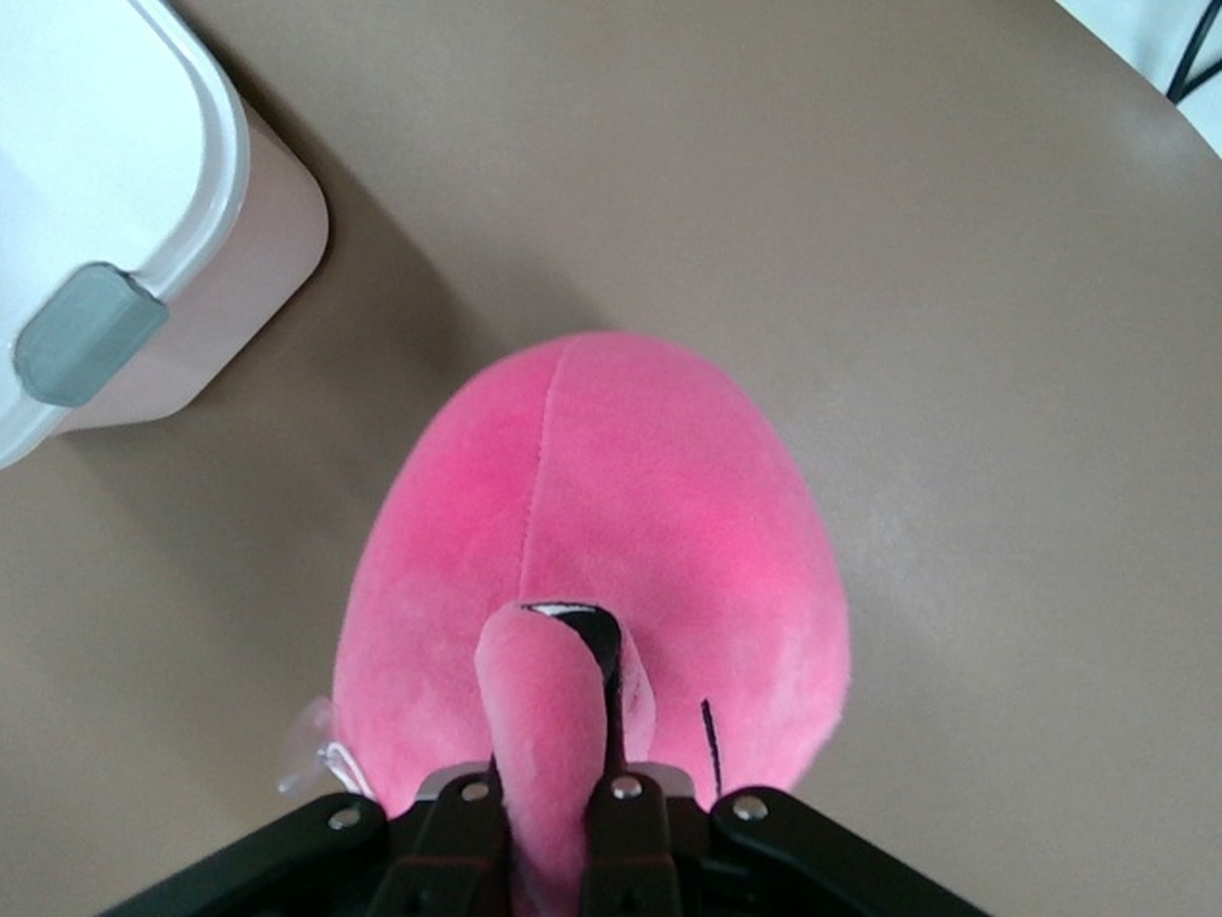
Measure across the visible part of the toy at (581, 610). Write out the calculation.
Actual span ≈ 13.9 cm
Opposite edges: (344, 751), (803, 480)
Span in pixels = √((803 - 344)² + (751 - 480)²) = 533 px
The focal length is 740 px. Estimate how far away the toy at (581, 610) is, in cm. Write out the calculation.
Depth = focal length · actual span / span in pixels = 740 · 13.9 / 533 = 19.3 cm
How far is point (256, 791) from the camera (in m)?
0.474
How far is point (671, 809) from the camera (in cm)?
12.1
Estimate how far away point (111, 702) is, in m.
0.481
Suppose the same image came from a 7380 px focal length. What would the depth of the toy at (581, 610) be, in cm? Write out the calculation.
Depth = focal length · actual span / span in pixels = 7380 · 13.9 / 533 = 192.5 cm
